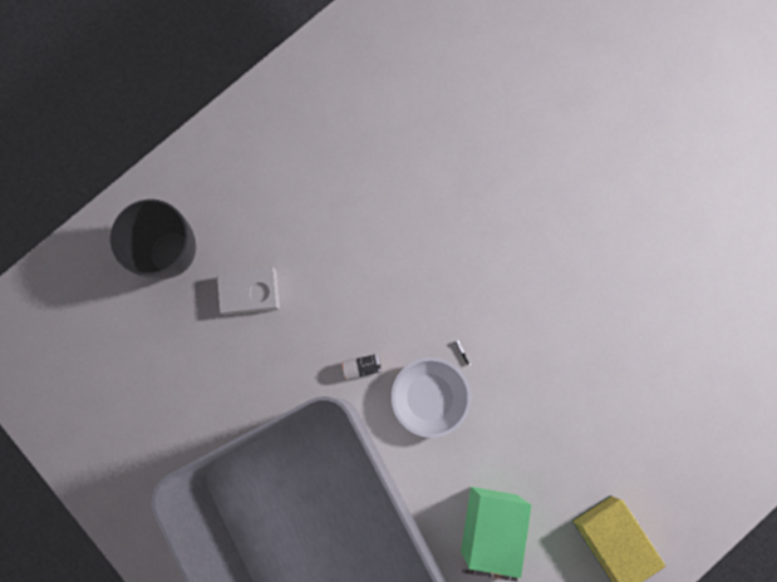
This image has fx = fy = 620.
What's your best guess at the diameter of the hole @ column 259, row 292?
~0.03 meters

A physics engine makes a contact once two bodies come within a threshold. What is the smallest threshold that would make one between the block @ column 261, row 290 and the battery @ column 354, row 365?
~0.11 meters

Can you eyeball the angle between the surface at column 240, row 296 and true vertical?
~90°

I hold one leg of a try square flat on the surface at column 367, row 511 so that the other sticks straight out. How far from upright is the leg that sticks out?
~0°

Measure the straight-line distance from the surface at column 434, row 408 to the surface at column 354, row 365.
~0.12 meters

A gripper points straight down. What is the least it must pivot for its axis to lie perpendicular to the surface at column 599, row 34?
~0°

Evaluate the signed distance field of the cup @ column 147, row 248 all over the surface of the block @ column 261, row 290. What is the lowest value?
~0.04 meters

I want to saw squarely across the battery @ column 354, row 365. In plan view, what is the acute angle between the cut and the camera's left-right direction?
~75°

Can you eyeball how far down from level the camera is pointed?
~79°

